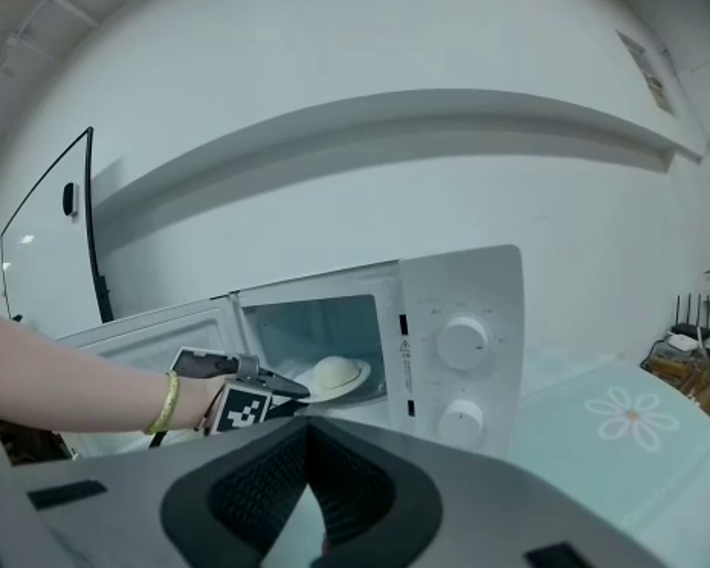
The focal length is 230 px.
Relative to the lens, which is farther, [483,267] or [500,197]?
[500,197]

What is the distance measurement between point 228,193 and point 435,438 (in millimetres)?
917

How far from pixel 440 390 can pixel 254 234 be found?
766 millimetres

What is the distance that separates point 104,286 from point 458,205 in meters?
1.223

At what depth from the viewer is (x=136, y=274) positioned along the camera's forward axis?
74.1cm

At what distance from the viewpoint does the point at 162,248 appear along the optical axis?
74.1cm

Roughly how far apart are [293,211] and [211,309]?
510 millimetres

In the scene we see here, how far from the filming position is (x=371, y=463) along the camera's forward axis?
64mm

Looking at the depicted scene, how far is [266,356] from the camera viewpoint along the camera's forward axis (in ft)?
1.461

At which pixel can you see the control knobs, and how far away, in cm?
[466,347], 17.5 cm

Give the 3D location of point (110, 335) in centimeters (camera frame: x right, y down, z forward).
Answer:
(-34.9, 7.2, 21.5)

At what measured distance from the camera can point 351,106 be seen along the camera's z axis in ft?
2.070

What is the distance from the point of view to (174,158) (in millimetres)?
569

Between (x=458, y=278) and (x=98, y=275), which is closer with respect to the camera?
(x=458, y=278)

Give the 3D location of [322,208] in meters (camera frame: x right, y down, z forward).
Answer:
(-0.105, -0.262, 0.774)

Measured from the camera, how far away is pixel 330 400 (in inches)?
13.98

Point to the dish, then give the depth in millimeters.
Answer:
(335, 373), 383 millimeters

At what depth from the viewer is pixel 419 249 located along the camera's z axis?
0.804 metres

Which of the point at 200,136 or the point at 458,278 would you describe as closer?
the point at 458,278
